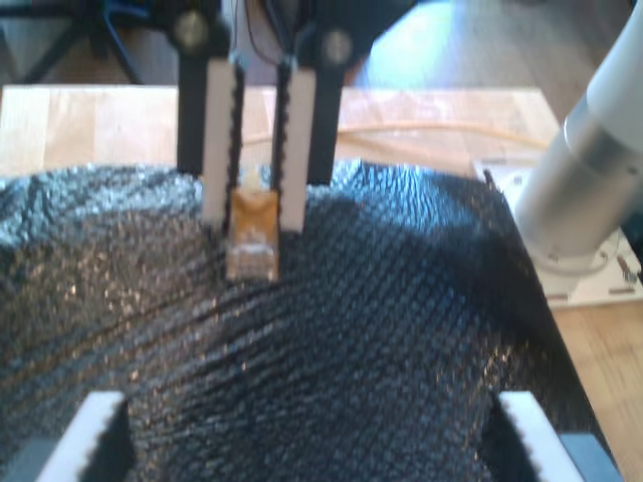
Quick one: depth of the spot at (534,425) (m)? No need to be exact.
0.11
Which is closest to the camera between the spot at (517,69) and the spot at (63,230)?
spot at (63,230)
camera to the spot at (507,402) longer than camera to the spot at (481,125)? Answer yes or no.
No.
